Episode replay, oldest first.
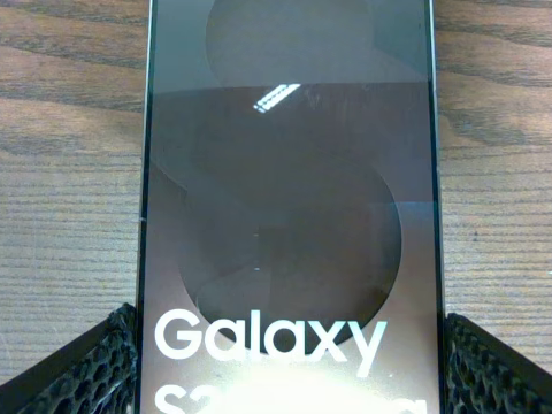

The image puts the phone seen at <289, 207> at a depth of 3.6 inches.
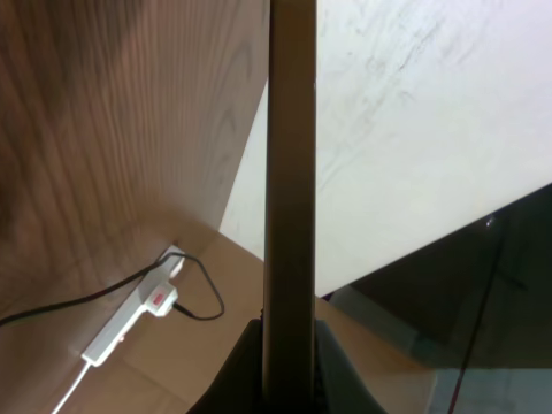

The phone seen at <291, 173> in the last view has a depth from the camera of 2.6 inches.
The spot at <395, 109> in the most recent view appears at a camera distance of 17.2 inches.
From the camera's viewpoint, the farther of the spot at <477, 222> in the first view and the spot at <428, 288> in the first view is the spot at <477, 222> in the first view.
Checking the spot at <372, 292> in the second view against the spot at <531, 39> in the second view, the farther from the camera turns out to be the spot at <372, 292> in the second view.
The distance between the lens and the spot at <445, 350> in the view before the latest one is 3.0 inches.
